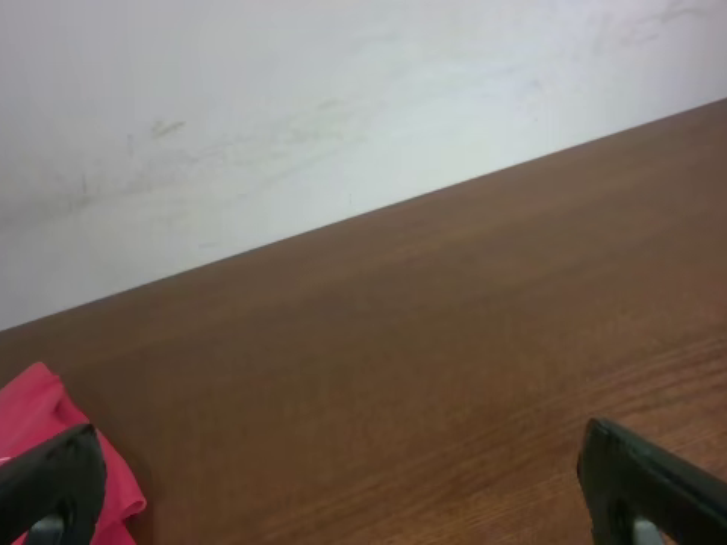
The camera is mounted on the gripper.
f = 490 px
Input: Exercise: find the lateral displacement from the fingertips to the red garment at (29, 411).
Output: 23.7 cm left
Input: What's the forward offset of the red garment at (29, 411) from the fingertips along the tool axis?
Output: around 21.2 cm
